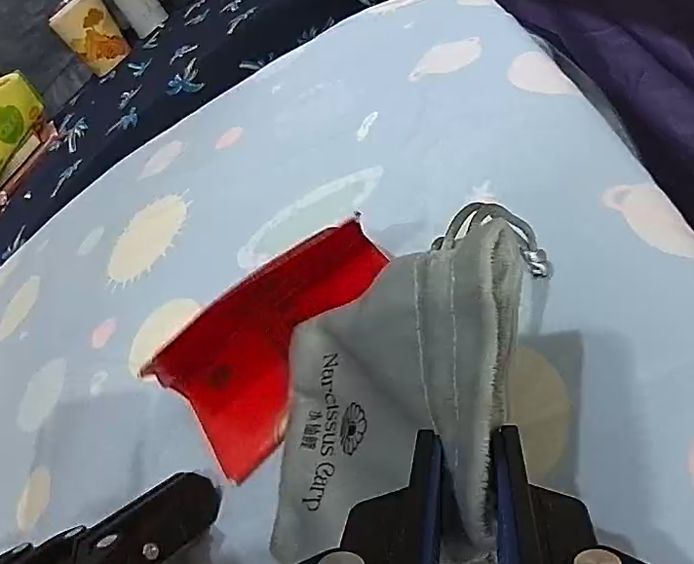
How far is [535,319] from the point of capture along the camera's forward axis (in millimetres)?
171

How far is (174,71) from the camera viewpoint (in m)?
0.651

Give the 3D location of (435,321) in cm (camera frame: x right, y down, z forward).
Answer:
(1.9, 0.9, 12.9)

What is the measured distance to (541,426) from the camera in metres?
0.149

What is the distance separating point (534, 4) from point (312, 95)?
1.365 feet

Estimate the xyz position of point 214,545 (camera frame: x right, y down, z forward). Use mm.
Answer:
(-47, 85, 183)

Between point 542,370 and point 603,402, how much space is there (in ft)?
0.069

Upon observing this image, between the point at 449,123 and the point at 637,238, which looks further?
the point at 449,123

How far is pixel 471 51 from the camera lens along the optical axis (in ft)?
0.948

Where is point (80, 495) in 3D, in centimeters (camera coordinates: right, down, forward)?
(-12.1, 9.0, 23.6)

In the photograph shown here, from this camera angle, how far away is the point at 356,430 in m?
0.155

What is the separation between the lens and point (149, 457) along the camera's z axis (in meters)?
0.226

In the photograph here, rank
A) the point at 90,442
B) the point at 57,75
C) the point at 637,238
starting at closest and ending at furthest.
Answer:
1. the point at 637,238
2. the point at 90,442
3. the point at 57,75

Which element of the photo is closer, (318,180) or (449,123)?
(449,123)

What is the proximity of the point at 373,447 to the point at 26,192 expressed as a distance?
697 mm

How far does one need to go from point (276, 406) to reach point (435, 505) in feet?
0.357

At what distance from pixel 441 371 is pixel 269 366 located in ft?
0.295

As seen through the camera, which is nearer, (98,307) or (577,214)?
(577,214)

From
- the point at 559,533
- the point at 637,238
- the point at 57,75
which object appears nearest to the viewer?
the point at 559,533

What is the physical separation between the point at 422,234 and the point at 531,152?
0.052 meters

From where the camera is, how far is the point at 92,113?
73.8cm

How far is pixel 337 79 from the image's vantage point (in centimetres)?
34.2

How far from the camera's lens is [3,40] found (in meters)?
0.810
